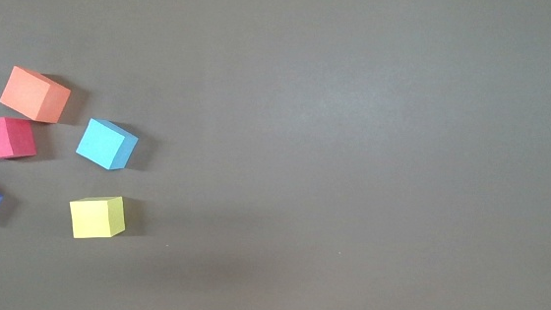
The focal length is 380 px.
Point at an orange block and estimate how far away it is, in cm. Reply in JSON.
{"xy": [33, 93], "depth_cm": 57.9}
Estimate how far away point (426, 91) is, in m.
0.628
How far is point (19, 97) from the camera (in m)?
0.581
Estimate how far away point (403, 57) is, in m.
0.620
